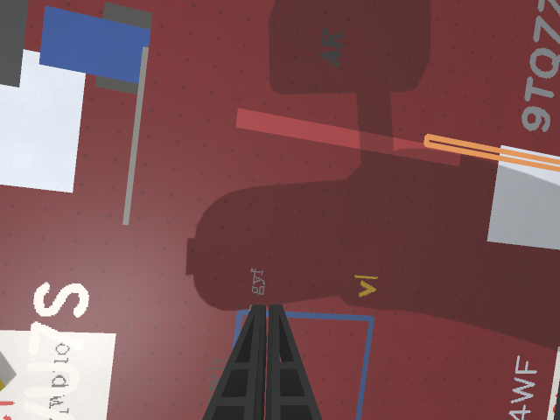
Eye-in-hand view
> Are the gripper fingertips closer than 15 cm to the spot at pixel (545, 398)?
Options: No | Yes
No
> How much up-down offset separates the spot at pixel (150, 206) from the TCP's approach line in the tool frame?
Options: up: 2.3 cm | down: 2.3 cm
up: 2.3 cm
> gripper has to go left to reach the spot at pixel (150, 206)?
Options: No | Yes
Yes
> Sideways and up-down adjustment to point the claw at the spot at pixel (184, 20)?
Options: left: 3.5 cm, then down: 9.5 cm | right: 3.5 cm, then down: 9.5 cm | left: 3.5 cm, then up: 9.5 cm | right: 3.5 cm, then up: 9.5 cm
left: 3.5 cm, then up: 9.5 cm
